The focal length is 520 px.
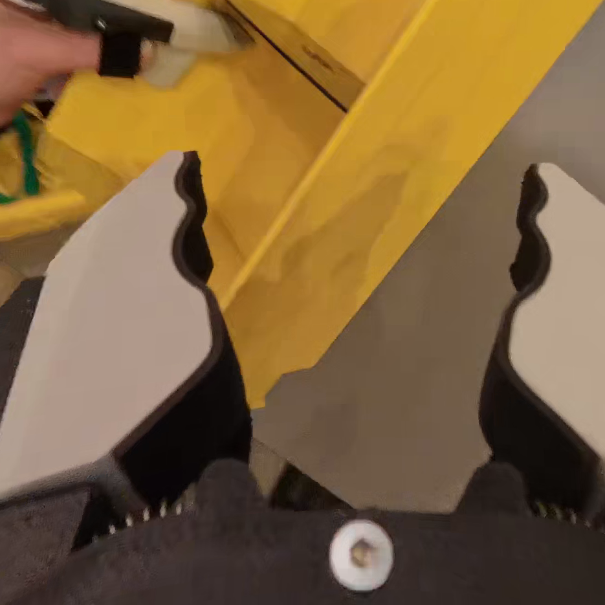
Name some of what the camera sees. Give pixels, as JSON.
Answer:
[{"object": "cords", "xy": [8, 169]}]

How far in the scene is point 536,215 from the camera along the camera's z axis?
0.314 feet

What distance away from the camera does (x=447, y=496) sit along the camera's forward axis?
0.33 metres

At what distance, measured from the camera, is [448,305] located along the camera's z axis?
344 mm

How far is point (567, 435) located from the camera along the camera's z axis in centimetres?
6.5

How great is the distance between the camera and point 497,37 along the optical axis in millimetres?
165

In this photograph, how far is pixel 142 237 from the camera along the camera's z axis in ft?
0.32

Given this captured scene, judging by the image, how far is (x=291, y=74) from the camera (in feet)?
1.06

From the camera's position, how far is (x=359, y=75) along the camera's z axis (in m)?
0.29
